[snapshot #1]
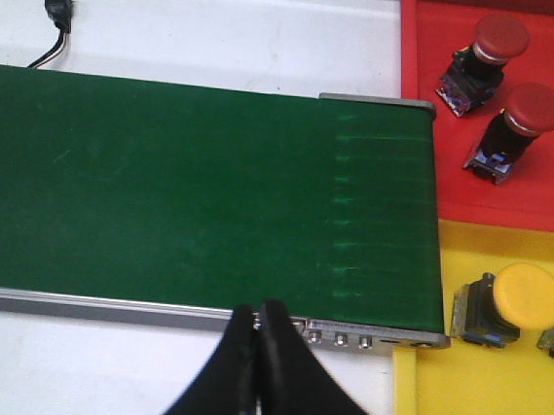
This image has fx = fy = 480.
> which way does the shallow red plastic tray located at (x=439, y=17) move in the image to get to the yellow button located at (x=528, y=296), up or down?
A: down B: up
A
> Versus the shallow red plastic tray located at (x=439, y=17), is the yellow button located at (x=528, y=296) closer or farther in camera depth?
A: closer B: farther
A
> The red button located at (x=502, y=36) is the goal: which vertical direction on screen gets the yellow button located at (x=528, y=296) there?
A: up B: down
A
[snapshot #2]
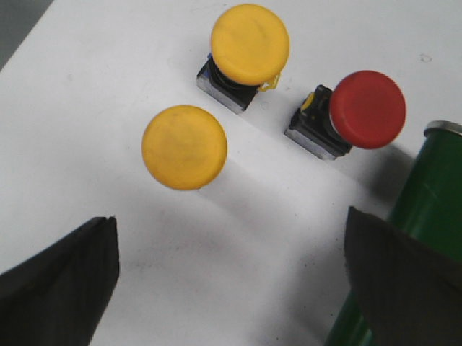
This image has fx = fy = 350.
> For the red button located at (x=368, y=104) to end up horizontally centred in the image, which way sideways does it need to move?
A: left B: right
A
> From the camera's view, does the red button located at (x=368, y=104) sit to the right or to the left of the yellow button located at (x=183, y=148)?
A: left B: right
B
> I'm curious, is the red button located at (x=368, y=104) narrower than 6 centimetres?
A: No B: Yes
B
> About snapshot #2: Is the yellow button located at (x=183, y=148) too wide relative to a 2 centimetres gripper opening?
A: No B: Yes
B
